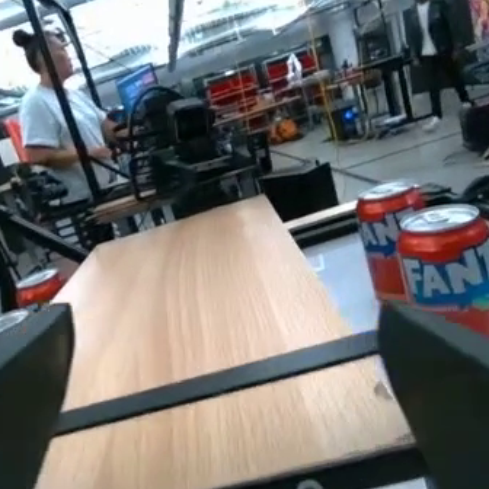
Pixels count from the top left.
From the fingertips, the distance to the red canned beverage at pixel [446, 239] comes to 0.29 m.
In the left-right direction, the red can at pixel [387, 203] is displaced from the claw by 0.18 m right.
The gripper's remaining advance to be level with the red can at pixel [387, 203] is 0.36 m.
